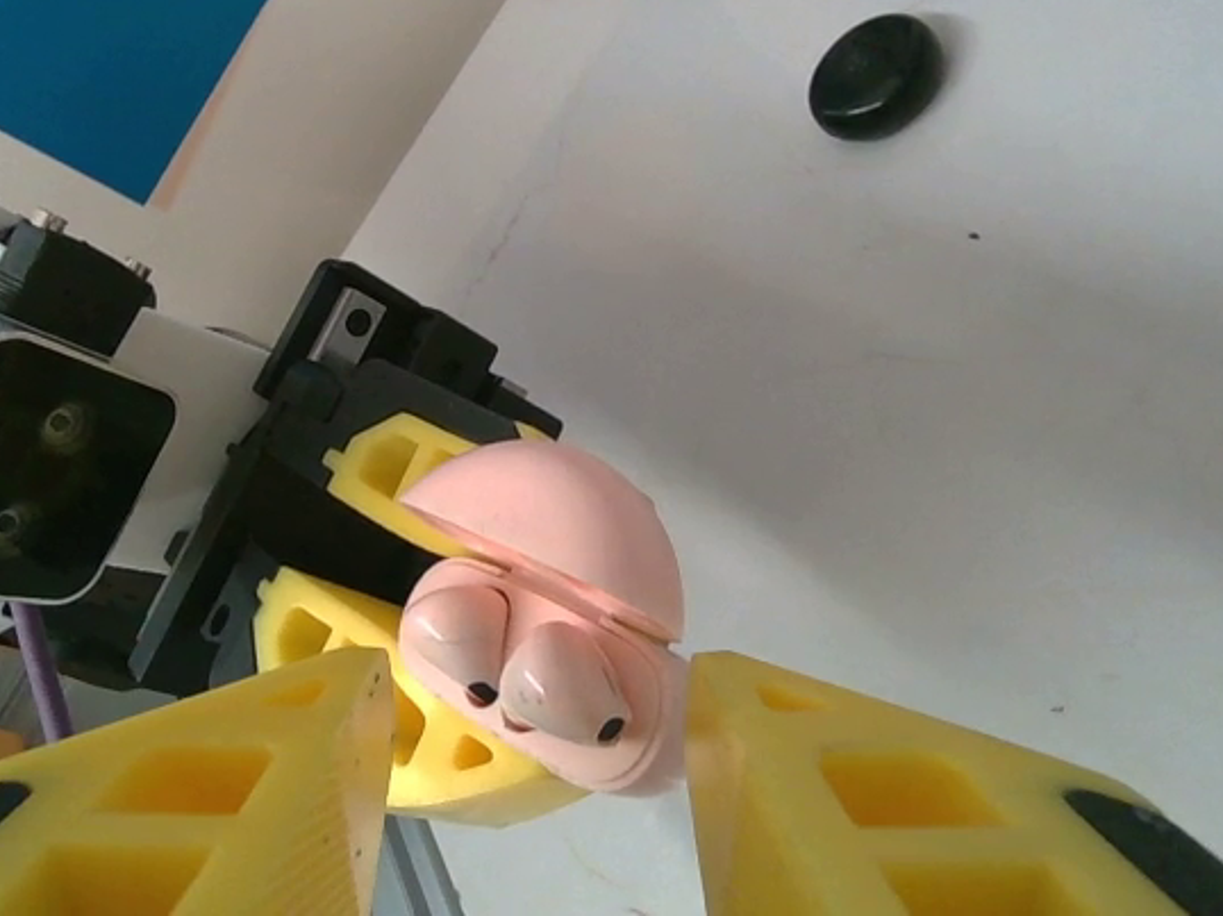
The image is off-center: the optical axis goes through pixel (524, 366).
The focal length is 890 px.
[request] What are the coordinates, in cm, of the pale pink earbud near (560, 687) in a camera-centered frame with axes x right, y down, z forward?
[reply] (0.4, 4.0, 11.0)
